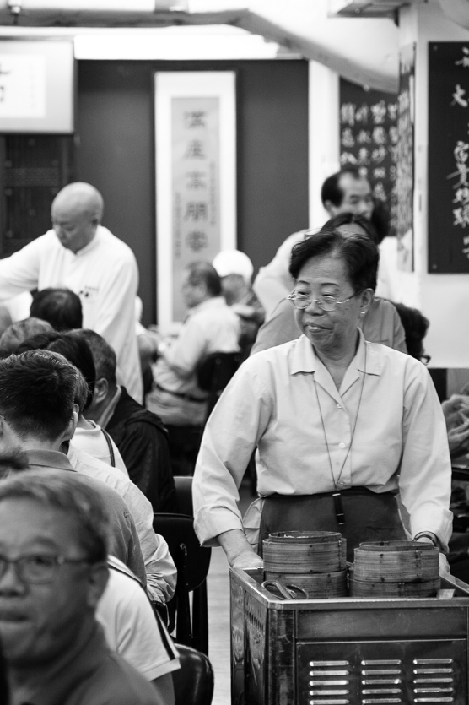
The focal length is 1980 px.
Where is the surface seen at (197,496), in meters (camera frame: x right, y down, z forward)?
(-0.09, 0.37, 5.06)

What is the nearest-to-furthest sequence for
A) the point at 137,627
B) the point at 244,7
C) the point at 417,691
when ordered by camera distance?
the point at 137,627 < the point at 417,691 < the point at 244,7

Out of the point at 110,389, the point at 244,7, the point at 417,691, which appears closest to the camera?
the point at 417,691

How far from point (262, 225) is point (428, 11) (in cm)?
987

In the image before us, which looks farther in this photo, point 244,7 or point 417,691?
point 244,7

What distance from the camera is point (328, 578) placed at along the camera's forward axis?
14.6 feet

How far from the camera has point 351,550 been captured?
513 cm

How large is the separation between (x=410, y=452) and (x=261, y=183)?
15.6 metres

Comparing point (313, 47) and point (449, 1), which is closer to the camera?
point (449, 1)

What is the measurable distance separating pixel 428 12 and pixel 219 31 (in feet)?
23.3

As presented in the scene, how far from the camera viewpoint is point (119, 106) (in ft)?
66.6

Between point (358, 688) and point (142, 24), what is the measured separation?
28.3ft

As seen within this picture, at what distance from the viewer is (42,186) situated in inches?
723

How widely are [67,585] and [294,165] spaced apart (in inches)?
725

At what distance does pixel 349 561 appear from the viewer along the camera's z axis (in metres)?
4.98

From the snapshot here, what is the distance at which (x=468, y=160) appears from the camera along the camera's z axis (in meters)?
11.0

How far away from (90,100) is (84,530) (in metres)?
18.1

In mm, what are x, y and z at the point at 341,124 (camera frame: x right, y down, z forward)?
(952, -2031, 17635)

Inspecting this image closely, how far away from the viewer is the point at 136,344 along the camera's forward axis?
35.8 ft

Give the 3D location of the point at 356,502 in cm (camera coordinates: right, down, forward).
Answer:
(31, 38, 504)

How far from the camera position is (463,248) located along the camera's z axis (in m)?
11.1

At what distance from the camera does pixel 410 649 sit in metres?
4.12

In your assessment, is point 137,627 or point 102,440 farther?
point 102,440
